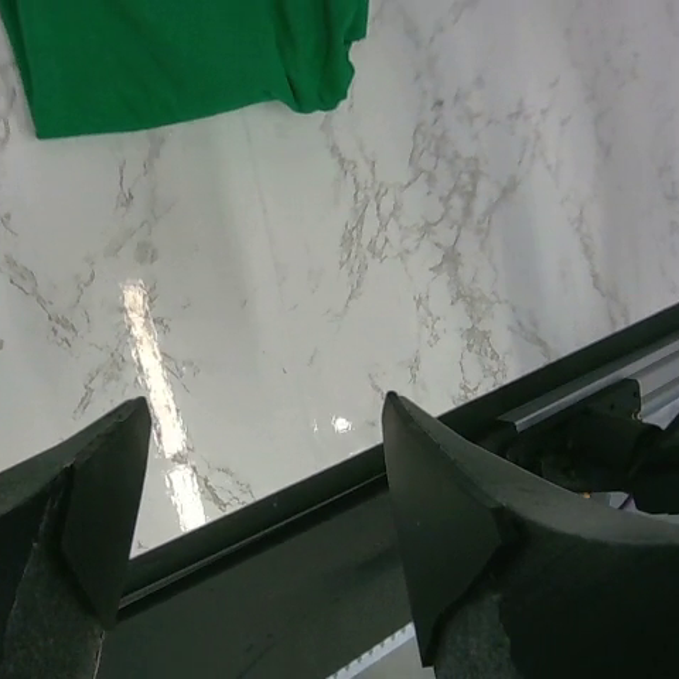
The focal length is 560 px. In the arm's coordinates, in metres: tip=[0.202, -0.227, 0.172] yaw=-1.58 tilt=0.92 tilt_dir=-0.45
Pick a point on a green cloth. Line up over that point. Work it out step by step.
Green cloth: at (106, 64)
Spot straight below the gripper: (107, 355)
Offset right in the image ≈ -0.001 m
Offset up in the image ≈ 0.149 m
Image right, in the arm's axes = (cos(yaw), sin(yaw)) = (cos(-1.58), sin(-1.58)) = (-0.009, -1.000)
Image up, in the arm's axes = (-sin(yaw), cos(yaw)) = (1.000, -0.009)
Move = offset right * image right + offset up * image up = -0.001 * (-0.009, -1.000) + 0.149 * (1.000, -0.009) = (0.149, 0.000) m
New position = tip + move = (0.202, -0.227) + (0.149, 0.000) = (0.351, -0.227) m
Length of the move = sqrt(0.149^2 + 0.000^2) = 0.149 m
Lined up before the move (within 0.02 m)? 0.149 >= 0.02, so no
